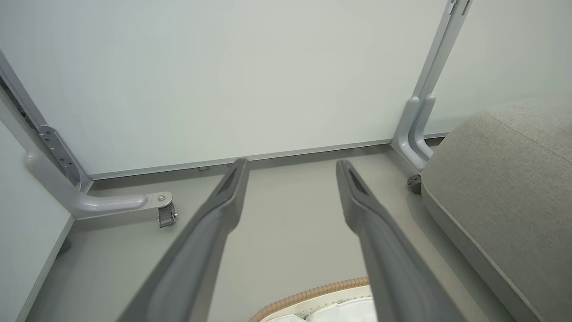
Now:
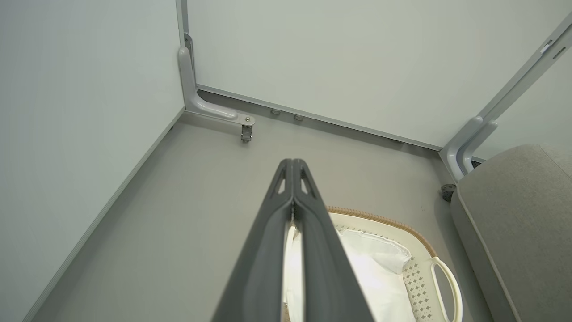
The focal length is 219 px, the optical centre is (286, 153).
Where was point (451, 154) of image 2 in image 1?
[403, 144]
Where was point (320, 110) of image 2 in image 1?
[249, 150]
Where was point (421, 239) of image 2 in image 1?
hidden
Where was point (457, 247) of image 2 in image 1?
[450, 246]
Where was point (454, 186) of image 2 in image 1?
[419, 177]
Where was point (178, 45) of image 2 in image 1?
[23, 151]
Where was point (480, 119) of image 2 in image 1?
[416, 98]
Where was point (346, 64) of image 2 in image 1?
[252, 94]
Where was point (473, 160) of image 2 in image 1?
[427, 138]
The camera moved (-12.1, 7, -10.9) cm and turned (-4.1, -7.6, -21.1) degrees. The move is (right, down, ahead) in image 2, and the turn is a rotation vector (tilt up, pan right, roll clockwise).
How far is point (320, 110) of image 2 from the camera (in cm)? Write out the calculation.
In image 1: (249, 150)
Lens distortion: small
With the camera's turn undone = (249, 150) rotated by (4.1, 7.6, 21.1) degrees = (284, 127)
Parallax in x = 284 - 320 = -36 px
Pixels from centre = 284 - 286 = -2 px
Depth = (focal length · move right - pixels from centre · move ahead) / parallax = (219 · (-12.1) - (-2) · (-10.9)) / (-36) = (-2649.9 - 21.8) / (-36) = -2671.7 / (-36) = 74.2 cm
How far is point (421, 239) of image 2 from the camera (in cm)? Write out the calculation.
In image 1: hidden, so can't triangulate
Depth ≈ 42.5 cm
